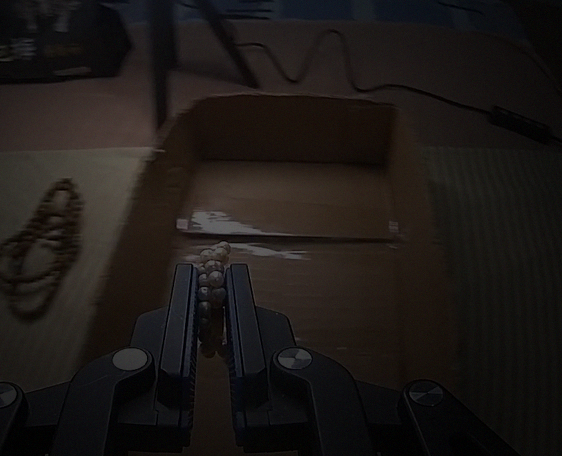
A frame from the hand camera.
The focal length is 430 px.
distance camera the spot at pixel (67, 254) Somewhere near 29.1 centimeters.
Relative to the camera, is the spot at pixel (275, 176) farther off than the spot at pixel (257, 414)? Yes
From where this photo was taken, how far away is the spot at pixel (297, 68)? I'd estimate 44.1 centimeters.
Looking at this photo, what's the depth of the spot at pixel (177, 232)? Estimated at 29.7 centimeters.
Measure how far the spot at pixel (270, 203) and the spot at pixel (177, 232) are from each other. Around 7.1 centimeters.
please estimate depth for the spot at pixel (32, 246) Around 30.1 centimeters.
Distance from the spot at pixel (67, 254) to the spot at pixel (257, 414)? My estimate is 26.7 centimeters.
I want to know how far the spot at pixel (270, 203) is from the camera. It's roughly 31.5 centimeters from the lens.
